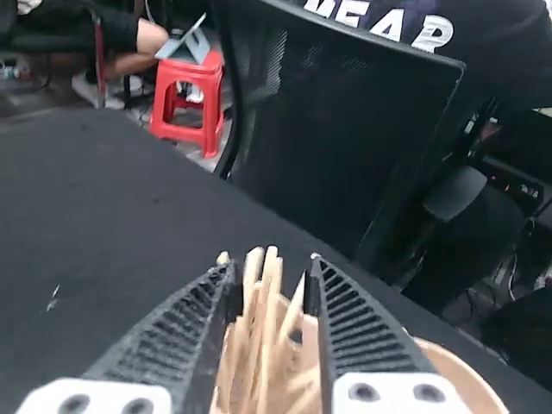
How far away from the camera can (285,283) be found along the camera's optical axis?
1.379 feet

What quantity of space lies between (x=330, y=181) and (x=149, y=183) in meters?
0.27

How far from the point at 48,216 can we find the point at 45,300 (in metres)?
0.11

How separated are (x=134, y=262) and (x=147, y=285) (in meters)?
0.03

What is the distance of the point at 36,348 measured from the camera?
0.32m

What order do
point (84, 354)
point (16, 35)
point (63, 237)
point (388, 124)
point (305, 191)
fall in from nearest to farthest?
point (84, 354) → point (63, 237) → point (388, 124) → point (305, 191) → point (16, 35)

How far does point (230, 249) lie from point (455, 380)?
28.6 cm

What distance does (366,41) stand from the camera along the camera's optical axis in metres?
0.47

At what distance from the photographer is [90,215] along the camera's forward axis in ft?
1.46

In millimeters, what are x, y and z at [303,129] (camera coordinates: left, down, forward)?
(-49, -109, 596)

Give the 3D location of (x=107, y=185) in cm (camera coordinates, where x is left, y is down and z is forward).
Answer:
(20.2, -1.9, 48.6)

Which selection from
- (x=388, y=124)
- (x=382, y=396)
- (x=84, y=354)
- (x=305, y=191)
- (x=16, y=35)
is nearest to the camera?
(x=382, y=396)

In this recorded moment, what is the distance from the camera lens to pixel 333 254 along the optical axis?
463 mm

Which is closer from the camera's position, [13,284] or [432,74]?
[13,284]

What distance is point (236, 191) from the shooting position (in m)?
0.52

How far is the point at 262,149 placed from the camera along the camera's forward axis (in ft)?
2.18

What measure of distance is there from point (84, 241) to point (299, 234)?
0.24 metres

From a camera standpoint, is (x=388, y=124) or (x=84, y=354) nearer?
(x=84, y=354)

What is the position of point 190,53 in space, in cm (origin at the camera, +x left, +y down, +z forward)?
(32.0, -58.4, 155.6)

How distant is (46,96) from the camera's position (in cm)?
175.9

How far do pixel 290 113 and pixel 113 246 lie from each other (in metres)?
0.32

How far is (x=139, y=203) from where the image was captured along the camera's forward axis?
473 mm

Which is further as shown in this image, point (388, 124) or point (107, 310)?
point (388, 124)
